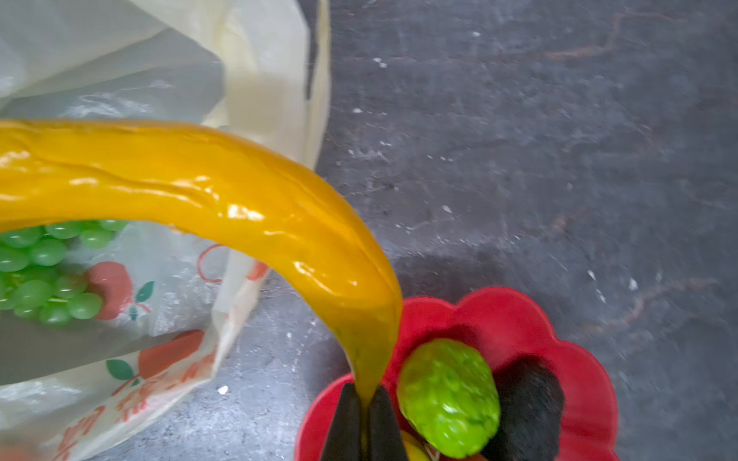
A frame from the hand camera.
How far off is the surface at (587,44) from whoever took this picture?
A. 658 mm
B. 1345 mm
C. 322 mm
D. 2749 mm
C. 322 mm

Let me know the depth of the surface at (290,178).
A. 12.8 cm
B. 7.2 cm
B. 7.2 cm

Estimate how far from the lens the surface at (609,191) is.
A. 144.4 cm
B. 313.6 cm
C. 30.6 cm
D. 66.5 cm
C. 30.6 cm

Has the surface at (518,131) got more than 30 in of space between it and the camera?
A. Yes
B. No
B. No

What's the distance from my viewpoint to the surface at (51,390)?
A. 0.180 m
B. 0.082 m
A. 0.180 m

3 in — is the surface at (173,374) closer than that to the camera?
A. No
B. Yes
A. No

